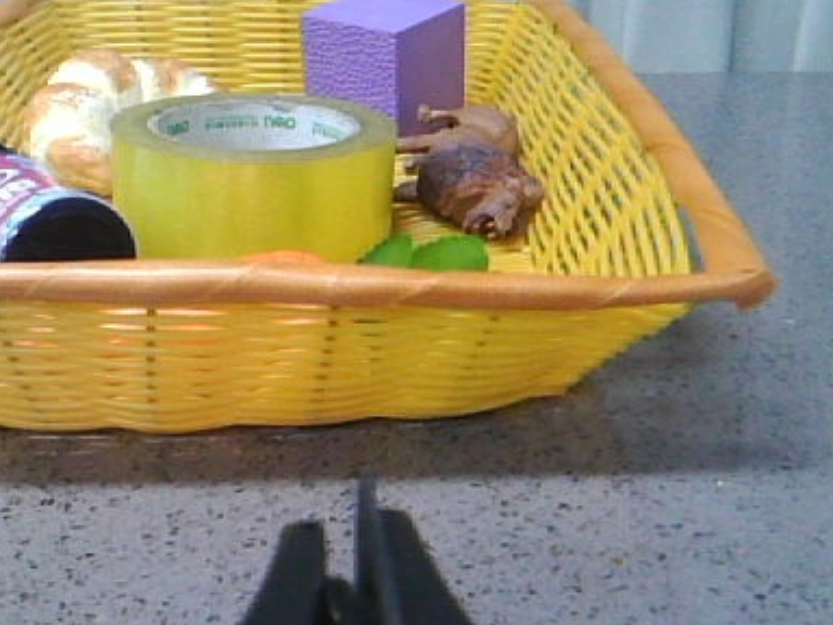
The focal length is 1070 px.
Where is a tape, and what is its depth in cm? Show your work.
Pixel: (222, 174)
Edges: (113, 174), (390, 178)
Apparent size = √((390 - 113)² + (178 - 174)²) = 277 px
Actual size ≈ 10.2 cm
Distance = focal length × actual size / apparent size = 1070 × 10.2 / 277 = 39.4 cm
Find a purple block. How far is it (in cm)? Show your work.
Pixel: (382, 48)
Edges: (306, 60), (465, 60)
Apparent size = 465 - 306 = 159 px
Actual size ≈ 8.0 cm
Distance = focal length × actual size / apparent size = 1070 × 8.0 / 159 = 53.8 cm
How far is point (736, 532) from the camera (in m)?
0.267
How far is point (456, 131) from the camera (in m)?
0.455
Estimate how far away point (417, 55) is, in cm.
51.0
